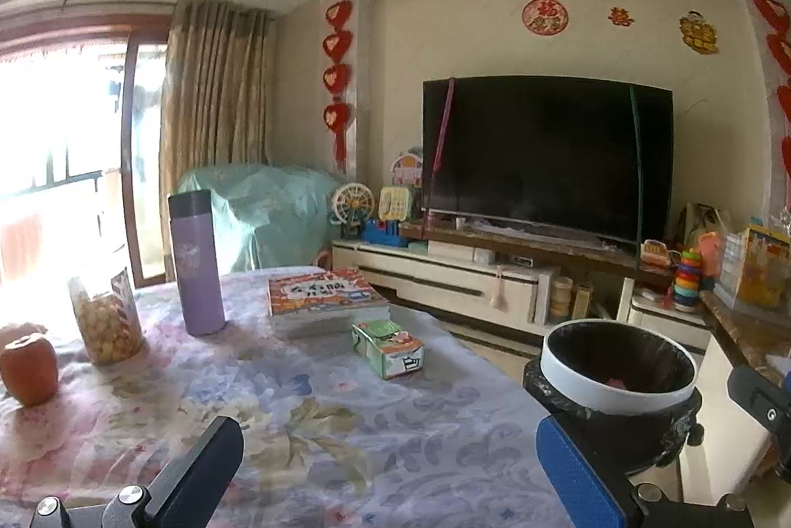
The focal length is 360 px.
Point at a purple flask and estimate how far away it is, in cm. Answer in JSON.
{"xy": [197, 261], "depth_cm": 42.4}
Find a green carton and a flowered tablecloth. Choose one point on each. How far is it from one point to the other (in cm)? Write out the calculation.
Green carton: pixel (388, 348), depth: about 36.7 cm
Flowered tablecloth: pixel (385, 527), depth: about 19.7 cm
Difference in the image plane: about 9.8 cm
Depth difference = 36.7 - 19.7 = 17.0 cm
Distance = sqrt(difference in the image plane^2 + depth difference^2) = sqrt(9.8^2 + 17.0^2) = 19.6 cm
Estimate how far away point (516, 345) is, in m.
1.453
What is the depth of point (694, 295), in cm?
101.7
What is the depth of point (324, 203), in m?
1.901
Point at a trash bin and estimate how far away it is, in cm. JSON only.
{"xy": [616, 400], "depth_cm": 28.1}
